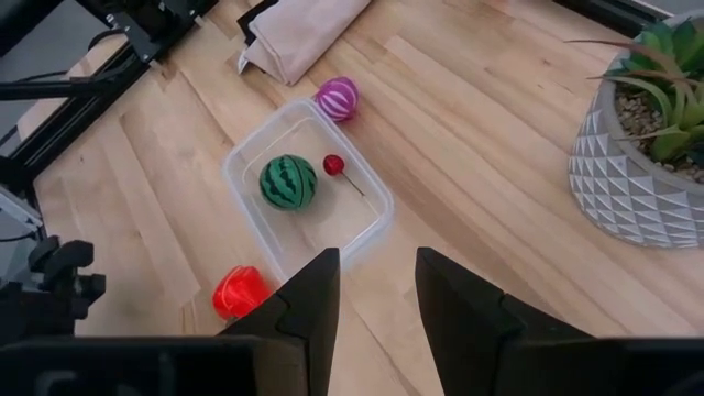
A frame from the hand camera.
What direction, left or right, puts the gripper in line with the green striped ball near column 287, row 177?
left
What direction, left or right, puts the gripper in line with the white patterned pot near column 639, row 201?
right
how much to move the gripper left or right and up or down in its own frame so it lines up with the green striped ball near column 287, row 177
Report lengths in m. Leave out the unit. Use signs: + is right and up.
-0.075, -0.050
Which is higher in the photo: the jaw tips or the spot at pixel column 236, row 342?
the jaw tips
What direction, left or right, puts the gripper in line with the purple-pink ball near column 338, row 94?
left
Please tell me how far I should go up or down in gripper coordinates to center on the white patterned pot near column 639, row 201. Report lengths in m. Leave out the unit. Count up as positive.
-0.026
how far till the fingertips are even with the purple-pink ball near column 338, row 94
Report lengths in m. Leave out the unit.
0.324
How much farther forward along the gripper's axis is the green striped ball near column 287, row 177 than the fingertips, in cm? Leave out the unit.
25.7
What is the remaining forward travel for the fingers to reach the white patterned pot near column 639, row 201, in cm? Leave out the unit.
12.2
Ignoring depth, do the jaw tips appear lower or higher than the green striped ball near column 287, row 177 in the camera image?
lower
